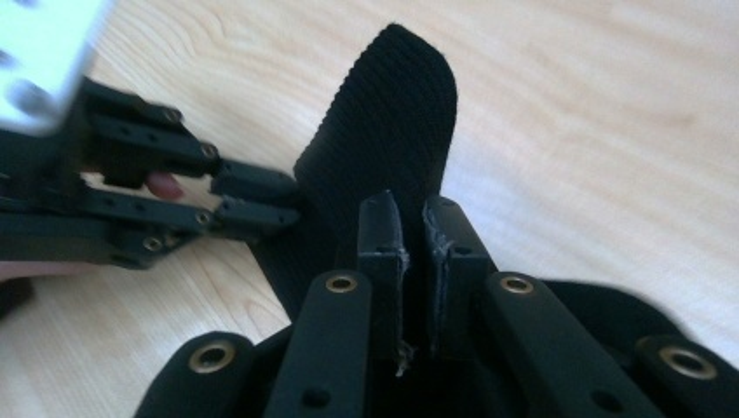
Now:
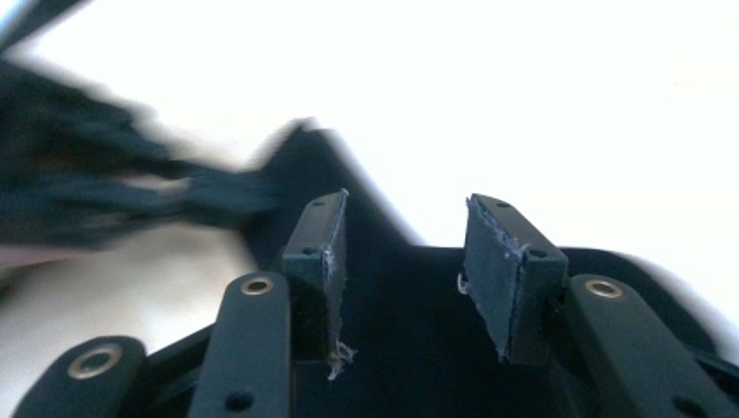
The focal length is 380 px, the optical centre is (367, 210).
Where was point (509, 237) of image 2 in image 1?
on the gripper
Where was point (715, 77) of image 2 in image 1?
[688, 116]
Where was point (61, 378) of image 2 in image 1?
on the gripper
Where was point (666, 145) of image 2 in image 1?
[642, 181]
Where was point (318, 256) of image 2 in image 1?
moved
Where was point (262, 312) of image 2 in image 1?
on the gripper
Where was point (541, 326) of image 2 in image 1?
on the gripper
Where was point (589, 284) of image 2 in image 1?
on the gripper
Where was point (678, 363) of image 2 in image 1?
on the gripper
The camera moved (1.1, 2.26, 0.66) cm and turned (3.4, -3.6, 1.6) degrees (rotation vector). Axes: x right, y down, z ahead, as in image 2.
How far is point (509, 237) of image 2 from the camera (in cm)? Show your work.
Match in image 1: it moves with the camera, so can't triangulate
Estimated depth ≈ 8.0 cm
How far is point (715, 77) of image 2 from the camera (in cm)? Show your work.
Match in image 1: (688, 116)
Lens distortion: small
Without the rotation = (688, 116) rotated by (-3.4, 3.6, -1.6) degrees = (724, 125)
Shift in y = 125 − 77 = 48 px
Pixels from centre = 125 − 210 = -85 px
Depth = (focal length × move down − pixels from centre × move ahead) ÷ shift = (380 × 2.26 − (-85) × 0.66) ÷ 48 = (858.8 − (-56.1)) ÷ 48 = 914.9 ÷ 48 = 19.1 cm
